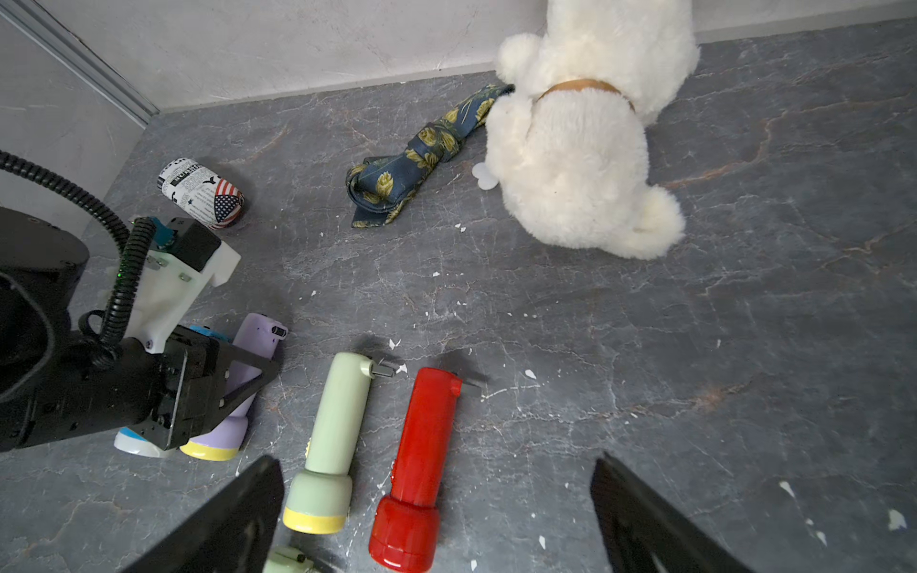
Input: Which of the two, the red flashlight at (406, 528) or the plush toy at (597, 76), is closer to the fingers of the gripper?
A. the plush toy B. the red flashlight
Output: B
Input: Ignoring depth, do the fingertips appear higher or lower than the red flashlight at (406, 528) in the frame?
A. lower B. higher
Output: B
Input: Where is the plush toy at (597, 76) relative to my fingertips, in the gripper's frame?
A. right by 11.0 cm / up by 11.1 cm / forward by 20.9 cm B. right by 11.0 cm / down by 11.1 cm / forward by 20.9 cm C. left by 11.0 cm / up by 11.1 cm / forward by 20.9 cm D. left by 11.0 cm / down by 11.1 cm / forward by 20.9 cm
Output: A
